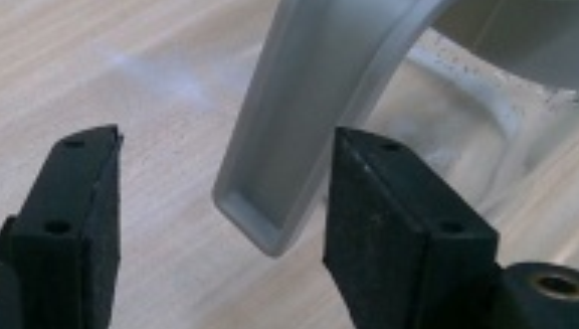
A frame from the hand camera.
How much farther from the camera is point x=191, y=67 than point x=342, y=209, in mm? A rough figure will do.
Answer:
102 mm.
How much farther from the camera is point x=242, y=46 than point x=281, y=67, in mm? A rough figure will do.
Answer:
99 mm.
How much farther from the camera is point x=76, y=92 than point x=227, y=209, in mm? A rough figure will do.
Answer:
44 mm.
depth from camera for point x=94, y=155
(Unit: mm) A rough figure will do.
Answer:
96 mm.
I'm wondering how far point x=94, y=155 is from point x=191, y=67. (Unit: mm) A rough figure will do.
Answer:
117 mm.
